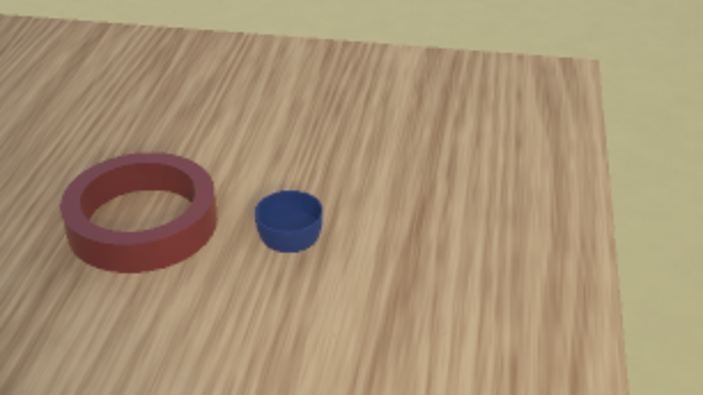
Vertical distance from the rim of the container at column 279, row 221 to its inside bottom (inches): 0.6
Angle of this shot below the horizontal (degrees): 37
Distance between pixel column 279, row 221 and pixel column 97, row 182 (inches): 5.1
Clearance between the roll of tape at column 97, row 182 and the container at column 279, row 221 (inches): 1.1
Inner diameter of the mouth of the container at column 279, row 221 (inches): 1.7
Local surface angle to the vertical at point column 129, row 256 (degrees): 1
